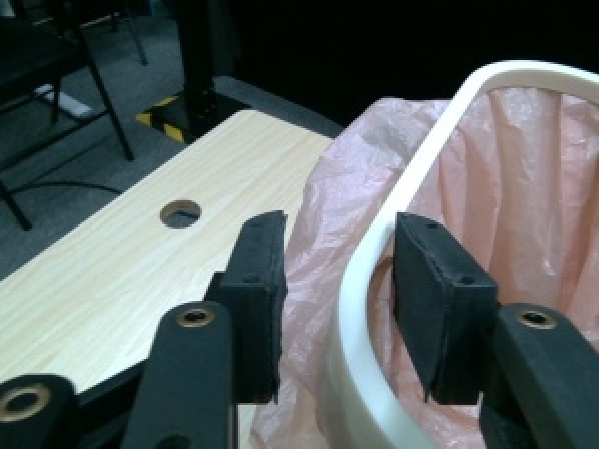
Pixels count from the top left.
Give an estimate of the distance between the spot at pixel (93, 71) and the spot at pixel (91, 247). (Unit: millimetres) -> 1097 mm
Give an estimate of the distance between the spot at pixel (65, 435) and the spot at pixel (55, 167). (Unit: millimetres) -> 1712 mm
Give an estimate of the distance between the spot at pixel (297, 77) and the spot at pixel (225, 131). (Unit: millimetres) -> 965 mm
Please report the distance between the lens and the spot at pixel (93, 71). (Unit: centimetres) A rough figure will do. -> 137 cm
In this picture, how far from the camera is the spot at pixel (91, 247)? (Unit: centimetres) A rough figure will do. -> 49 cm
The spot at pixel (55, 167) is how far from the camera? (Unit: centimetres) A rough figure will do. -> 153 cm
